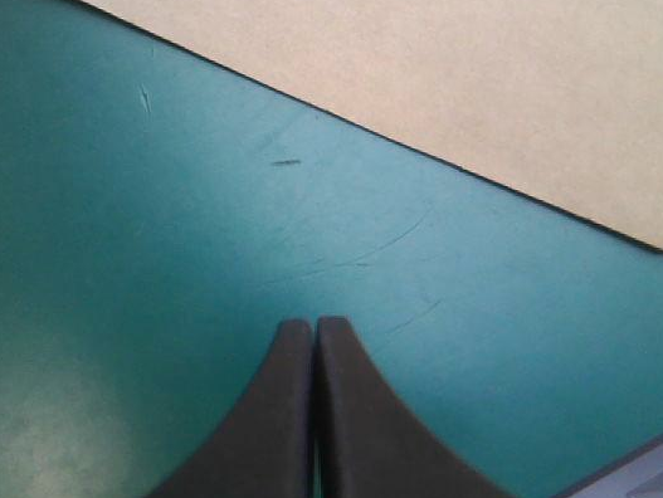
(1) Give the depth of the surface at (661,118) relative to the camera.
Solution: Close to 20.7 cm.
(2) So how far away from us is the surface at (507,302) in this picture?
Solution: Depth: 19.8 cm.
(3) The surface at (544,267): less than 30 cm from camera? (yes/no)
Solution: Yes.
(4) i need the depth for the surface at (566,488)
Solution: 19.5 cm from the camera.
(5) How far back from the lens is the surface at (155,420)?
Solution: Around 18.6 cm.
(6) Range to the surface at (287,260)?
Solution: 19.4 cm, roughly.
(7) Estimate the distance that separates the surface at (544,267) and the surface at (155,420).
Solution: That's roughly 12.7 cm.
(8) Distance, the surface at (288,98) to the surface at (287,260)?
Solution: It's about 5.3 cm.
